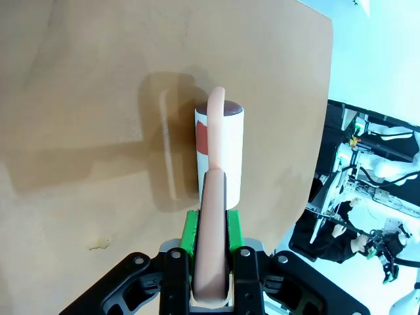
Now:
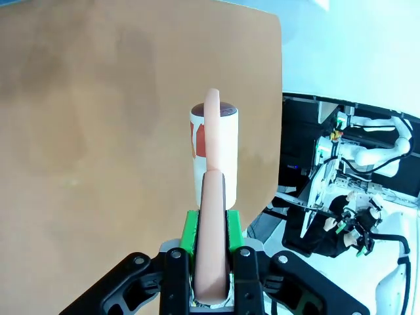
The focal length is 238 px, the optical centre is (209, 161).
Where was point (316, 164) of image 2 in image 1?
[334, 171]
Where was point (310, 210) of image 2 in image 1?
[322, 217]
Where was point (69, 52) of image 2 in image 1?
[108, 46]
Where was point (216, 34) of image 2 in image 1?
[284, 38]
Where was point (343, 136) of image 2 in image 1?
[360, 142]
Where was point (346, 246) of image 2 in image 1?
[353, 252]
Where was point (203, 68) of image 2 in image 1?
[270, 79]
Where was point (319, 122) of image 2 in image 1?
[343, 129]
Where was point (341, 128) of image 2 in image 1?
[358, 134]
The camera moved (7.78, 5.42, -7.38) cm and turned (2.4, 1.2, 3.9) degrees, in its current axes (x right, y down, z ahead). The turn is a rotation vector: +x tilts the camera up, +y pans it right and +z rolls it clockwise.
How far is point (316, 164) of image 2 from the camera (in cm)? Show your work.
Match in image 1: (334, 171)
Lens distortion: too large to triangulate
Estimated depth ≈ 161.3 cm
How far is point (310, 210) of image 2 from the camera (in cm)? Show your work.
Match in image 1: (322, 217)
Lens distortion: too large to triangulate
Estimated depth ≈ 172.1 cm
